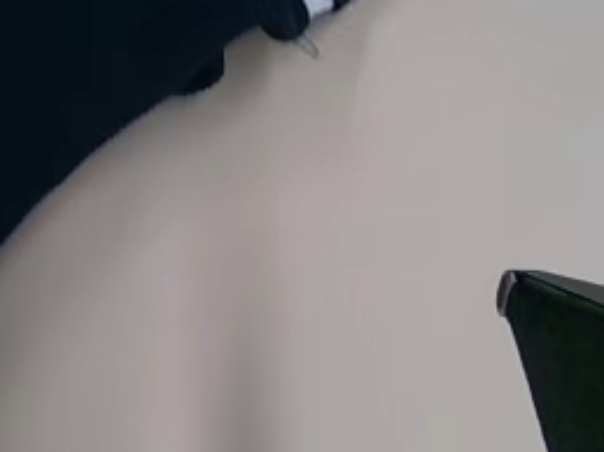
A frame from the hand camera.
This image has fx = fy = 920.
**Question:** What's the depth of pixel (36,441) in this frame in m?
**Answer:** 0.158 meters

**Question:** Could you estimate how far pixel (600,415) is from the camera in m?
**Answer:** 0.090 meters

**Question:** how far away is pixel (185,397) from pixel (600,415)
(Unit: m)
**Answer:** 0.094 meters

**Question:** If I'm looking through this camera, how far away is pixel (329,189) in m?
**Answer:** 0.199 meters

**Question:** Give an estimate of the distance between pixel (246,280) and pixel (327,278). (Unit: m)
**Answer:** 0.017 meters

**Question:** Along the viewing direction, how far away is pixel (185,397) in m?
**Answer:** 0.169 meters

